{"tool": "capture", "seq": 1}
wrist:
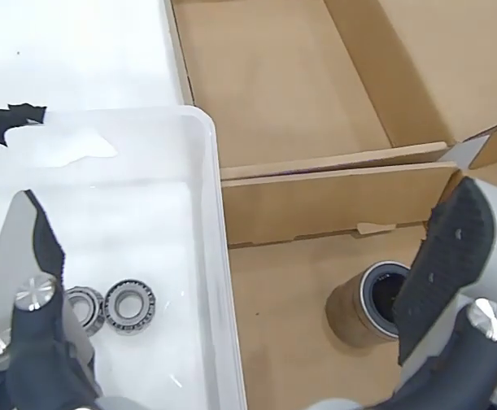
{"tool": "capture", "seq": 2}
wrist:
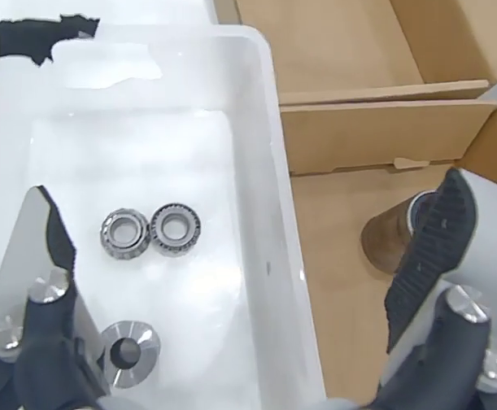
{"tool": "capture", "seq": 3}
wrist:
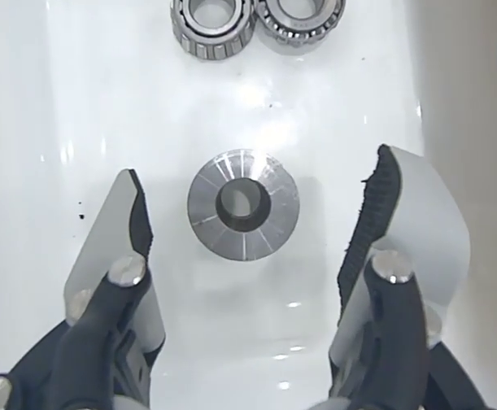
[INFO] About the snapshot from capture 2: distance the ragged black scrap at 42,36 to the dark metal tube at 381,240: 28.5cm
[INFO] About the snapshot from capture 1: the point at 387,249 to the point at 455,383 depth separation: 27.7cm
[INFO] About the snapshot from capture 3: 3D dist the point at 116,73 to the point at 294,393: 17.4cm
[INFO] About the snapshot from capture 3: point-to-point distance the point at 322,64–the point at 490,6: 7.1cm
